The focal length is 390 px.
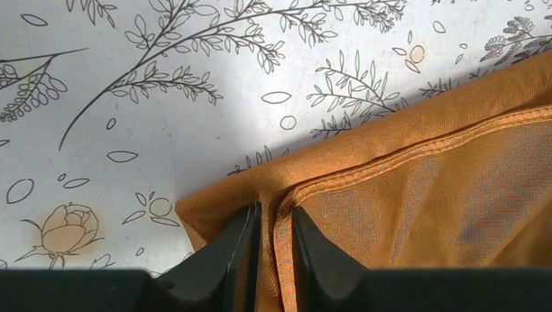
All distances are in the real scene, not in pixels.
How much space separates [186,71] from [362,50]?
0.219 ft

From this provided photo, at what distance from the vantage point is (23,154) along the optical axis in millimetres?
113

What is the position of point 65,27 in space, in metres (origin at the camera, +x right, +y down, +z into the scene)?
(-0.057, -0.035, 0.106)

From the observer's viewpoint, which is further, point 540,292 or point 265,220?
point 265,220

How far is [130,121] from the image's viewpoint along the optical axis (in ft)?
0.399

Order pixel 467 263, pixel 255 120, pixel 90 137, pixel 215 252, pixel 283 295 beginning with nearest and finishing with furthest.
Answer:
pixel 215 252, pixel 90 137, pixel 255 120, pixel 283 295, pixel 467 263

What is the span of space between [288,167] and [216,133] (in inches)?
1.16

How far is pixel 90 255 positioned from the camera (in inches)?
5.21

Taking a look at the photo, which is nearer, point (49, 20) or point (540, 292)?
point (540, 292)

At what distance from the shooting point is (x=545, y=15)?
0.593 ft

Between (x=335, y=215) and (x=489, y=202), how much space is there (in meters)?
0.099

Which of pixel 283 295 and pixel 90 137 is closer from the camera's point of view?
pixel 90 137

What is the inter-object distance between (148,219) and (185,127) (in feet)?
0.117

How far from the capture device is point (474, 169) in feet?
0.625

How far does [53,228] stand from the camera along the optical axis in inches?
4.89

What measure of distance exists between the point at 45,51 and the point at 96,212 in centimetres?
5.2

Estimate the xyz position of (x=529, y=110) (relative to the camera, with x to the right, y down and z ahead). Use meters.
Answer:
(0.121, -0.022, 0.183)

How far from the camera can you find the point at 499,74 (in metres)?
0.176

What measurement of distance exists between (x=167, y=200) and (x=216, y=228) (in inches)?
0.82

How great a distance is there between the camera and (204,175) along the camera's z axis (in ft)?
0.456

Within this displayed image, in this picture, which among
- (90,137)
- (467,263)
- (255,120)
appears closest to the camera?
(90,137)

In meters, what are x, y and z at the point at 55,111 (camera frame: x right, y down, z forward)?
(-0.064, -0.013, 0.112)

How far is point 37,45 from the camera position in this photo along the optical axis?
0.105m
